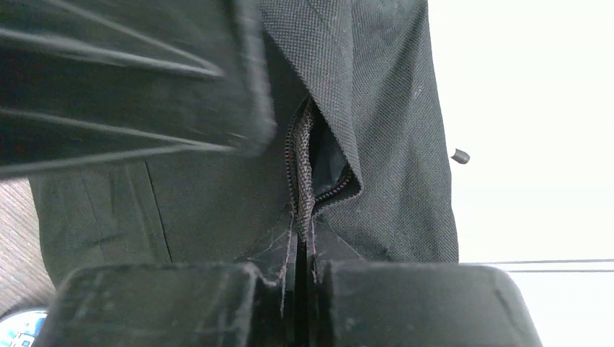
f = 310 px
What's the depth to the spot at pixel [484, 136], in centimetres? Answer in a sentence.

Along the camera's viewing axis, the spot at pixel [484, 136] is 59.4 centimetres out.

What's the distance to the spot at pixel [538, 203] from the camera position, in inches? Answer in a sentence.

The z-distance from the camera to the spot at pixel [538, 203] is 24.2 inches.

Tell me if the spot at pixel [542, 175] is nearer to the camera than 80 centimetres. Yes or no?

yes

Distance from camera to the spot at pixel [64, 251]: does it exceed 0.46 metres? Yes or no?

no

